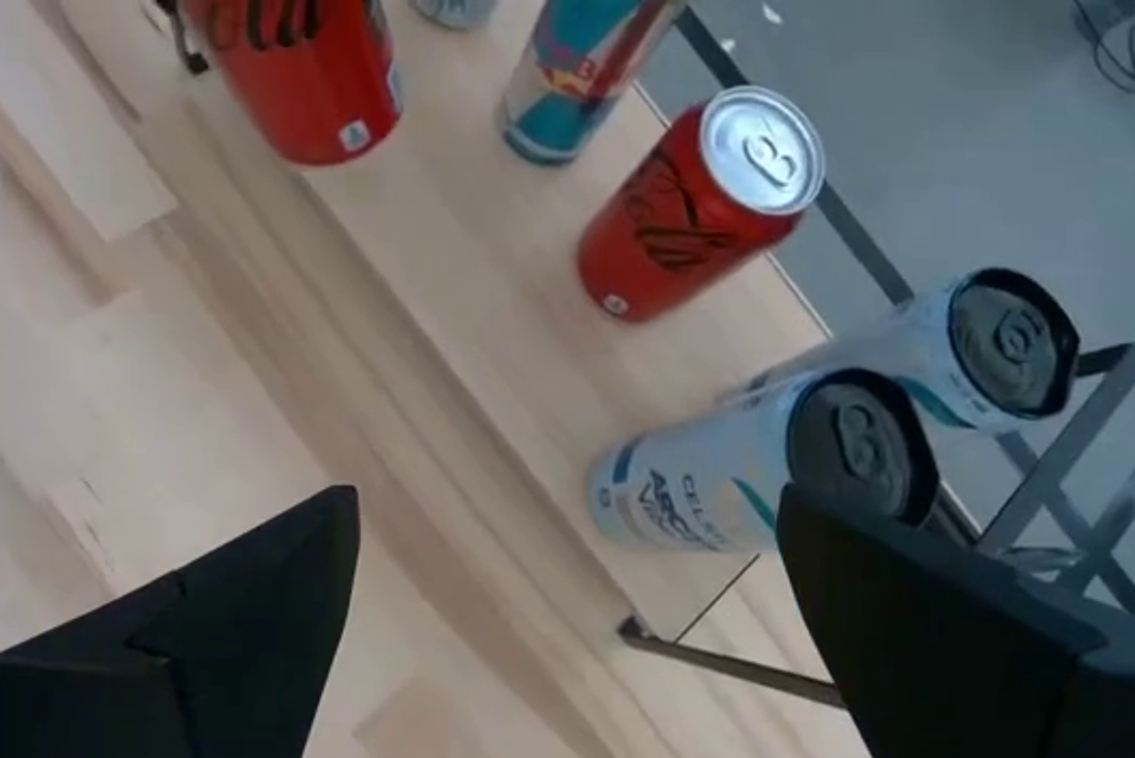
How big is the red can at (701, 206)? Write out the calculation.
Real size ≈ 12.5 cm
Edges: (602, 306), (798, 110)
Size in pixels = √((798 − 602)² + (306 − 110)²) = 277 px
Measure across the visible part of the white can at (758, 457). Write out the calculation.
Real size ≈ 4.9 cm
Edges: (748, 397), (774, 545)
Size in pixels = √((774 − 748)² + (545 − 397)²) = 150 px
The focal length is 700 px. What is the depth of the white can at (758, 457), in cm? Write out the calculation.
Distance = focal length × real size / size in pixels = 700 × 4.9 / 150 = 22.9 cm
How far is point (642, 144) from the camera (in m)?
0.40
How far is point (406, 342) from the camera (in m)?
0.38
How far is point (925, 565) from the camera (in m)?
0.07
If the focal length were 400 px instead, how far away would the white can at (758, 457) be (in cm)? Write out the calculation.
Distance = focal length × real size / size in pixels = 400 × 4.9 / 150 = 13.1 cm
